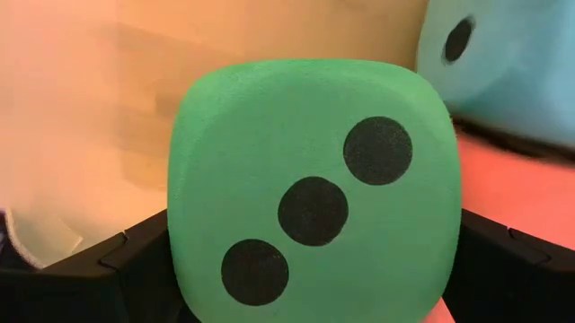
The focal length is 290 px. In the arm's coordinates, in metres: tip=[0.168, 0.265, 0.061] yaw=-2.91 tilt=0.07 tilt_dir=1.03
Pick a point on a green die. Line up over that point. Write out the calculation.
Green die: pixel (314, 196)
Going straight down, the gripper lands at: (314, 209)
Gap right in the picture: about -0.002 m
Gap up in the picture: about 0.025 m
Picture right, in the arm's axes = (cos(yaw), sin(yaw)) = (cos(-2.91), sin(-2.91)) = (-0.973, -0.230)
Picture up, in the arm's axes = (-sin(yaw), cos(yaw)) = (0.230, -0.973)
Move = gap right * picture right + gap up * picture up = -0.002 * (-0.973, -0.230) + 0.025 * (0.230, -0.973) = (0.008, -0.024) m
New position = tip + move = (0.168, 0.265) + (0.008, -0.024) = (0.176, 0.241) m
Length of the move = sqrt(0.008^2 + (-0.024)^2) = 0.025 m
Lined up before moving (within 0.02 m)? 0.025 >= 0.02, so no
